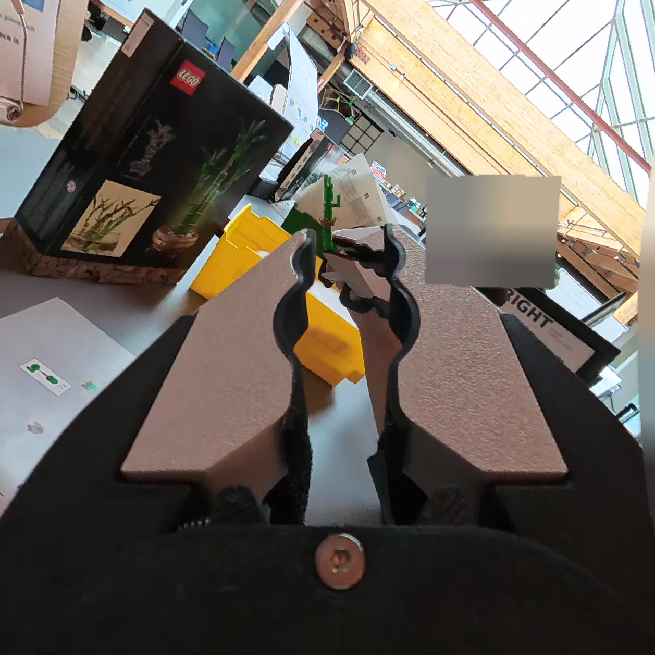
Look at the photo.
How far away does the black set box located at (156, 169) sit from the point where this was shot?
Roughly 0.407 m.
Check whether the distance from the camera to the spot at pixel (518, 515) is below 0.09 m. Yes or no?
Yes.
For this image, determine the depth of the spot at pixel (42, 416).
Roughly 0.326 m.
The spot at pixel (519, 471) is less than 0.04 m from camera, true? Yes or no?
No.
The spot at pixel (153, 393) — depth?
Roughly 0.081 m.
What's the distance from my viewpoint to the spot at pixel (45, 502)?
Roughly 0.068 m.
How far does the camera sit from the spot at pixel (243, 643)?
Roughly 0.050 m.
